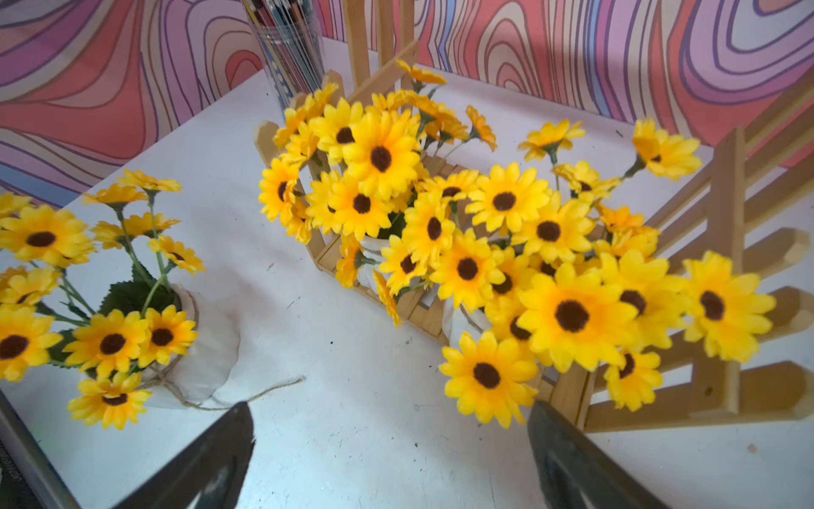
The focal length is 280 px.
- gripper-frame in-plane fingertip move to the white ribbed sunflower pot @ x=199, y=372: left: 165 millimeters, down: 103 millimeters
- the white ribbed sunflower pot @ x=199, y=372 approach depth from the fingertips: 109 millimeters
